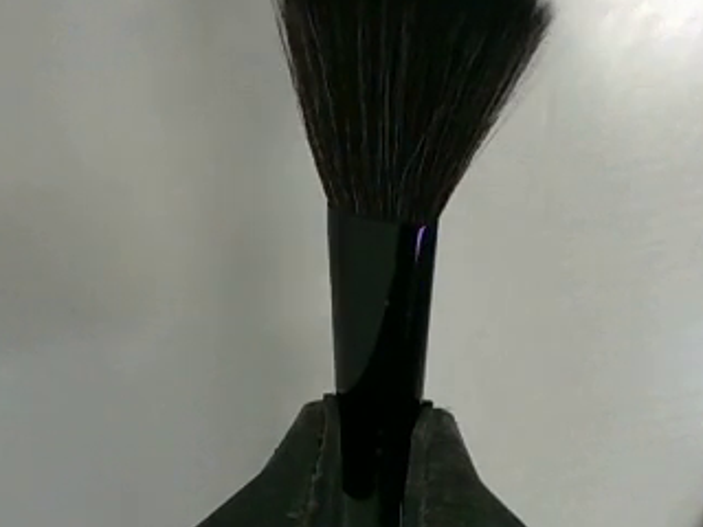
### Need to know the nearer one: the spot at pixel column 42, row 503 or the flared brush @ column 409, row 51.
The flared brush @ column 409, row 51

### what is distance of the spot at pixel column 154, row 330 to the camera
8.1 inches

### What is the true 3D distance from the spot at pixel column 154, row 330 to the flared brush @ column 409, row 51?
4.2 inches

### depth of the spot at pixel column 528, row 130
7.4 inches

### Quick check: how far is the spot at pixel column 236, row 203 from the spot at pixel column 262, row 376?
1.7 inches

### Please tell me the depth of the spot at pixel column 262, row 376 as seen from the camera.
8.1 inches

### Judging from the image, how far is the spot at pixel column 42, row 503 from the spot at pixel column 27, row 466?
0.4 inches

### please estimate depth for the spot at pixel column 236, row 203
7.7 inches

